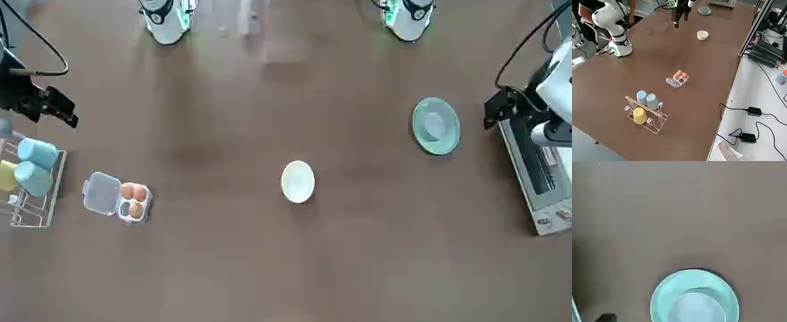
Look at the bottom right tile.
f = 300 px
So how far is the surface at (761, 237) from the surface at (753, 283) (centimetres)? Answer in JSON. -> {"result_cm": 10.1}
So how far is the surface at (686, 228) from the surface at (716, 278) (centimetres)? Answer in JSON. -> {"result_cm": 12.0}
So how far is the surface at (753, 245) from the surface at (712, 228) (centimetres)? Answer in JSON. -> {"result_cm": 9.0}
